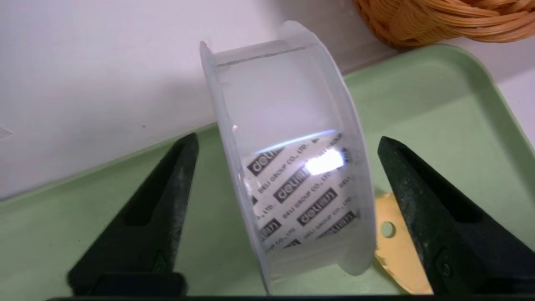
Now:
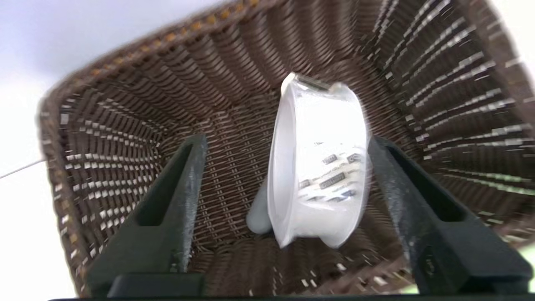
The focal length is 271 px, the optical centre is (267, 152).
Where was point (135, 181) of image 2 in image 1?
out of view
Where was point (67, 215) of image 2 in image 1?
out of view
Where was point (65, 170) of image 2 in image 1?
out of view
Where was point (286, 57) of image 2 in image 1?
out of view
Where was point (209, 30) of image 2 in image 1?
out of view
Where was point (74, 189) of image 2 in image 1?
out of view
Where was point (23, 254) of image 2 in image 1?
out of view
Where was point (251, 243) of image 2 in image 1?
out of view
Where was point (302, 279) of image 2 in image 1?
out of view
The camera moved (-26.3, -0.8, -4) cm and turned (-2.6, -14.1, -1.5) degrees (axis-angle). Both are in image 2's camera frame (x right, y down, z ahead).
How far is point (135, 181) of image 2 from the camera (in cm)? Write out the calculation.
Match in image 1: out of view, so can't triangulate
Depth by eye: about 23.9 cm
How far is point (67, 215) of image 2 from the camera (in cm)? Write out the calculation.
Match in image 1: out of view, so can't triangulate
Depth by eye: about 18.1 cm
